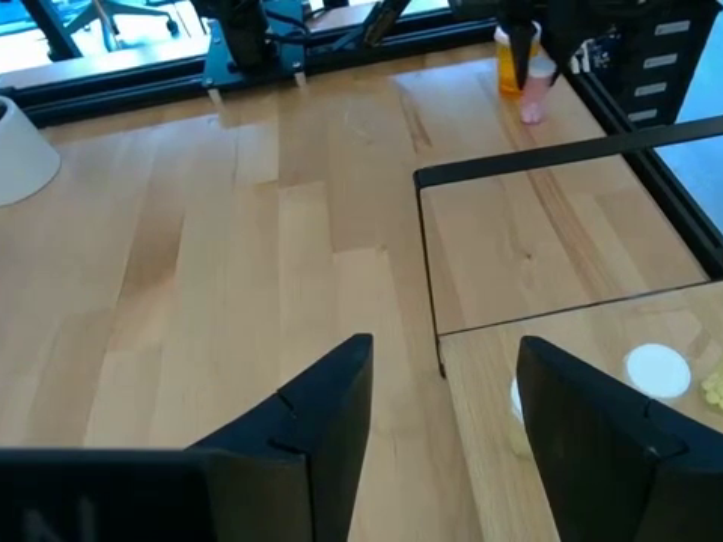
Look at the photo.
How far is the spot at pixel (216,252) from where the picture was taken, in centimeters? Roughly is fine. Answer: The camera is 46 cm from the spot at pixel (216,252).
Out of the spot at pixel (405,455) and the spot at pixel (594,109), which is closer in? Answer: Pretty sure it's the spot at pixel (405,455).
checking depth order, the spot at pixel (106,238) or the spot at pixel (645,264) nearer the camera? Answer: The nearer one is the spot at pixel (645,264).
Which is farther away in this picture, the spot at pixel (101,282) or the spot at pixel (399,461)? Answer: The spot at pixel (101,282), I'd say.
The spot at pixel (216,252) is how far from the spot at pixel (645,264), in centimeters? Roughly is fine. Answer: It comes to 37 cm.
